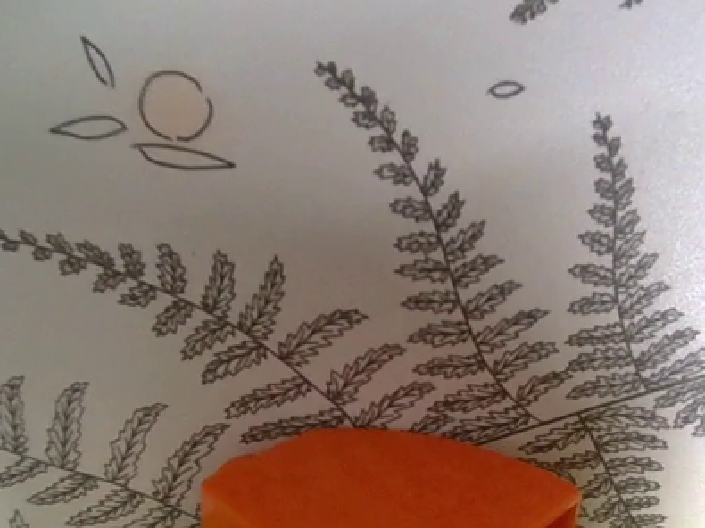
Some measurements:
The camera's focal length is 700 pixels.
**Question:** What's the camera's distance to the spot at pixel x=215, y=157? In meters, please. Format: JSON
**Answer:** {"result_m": 0.07}

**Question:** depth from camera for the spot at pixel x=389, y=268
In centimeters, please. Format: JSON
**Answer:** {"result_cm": 8}

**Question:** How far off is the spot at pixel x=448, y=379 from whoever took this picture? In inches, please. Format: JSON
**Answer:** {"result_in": 3}

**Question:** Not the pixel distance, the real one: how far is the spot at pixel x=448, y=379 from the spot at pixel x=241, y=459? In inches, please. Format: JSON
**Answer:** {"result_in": 1}

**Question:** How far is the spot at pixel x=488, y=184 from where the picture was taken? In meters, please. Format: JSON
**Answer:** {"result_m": 0.07}

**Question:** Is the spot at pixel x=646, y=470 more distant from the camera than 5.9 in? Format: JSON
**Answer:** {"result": false}

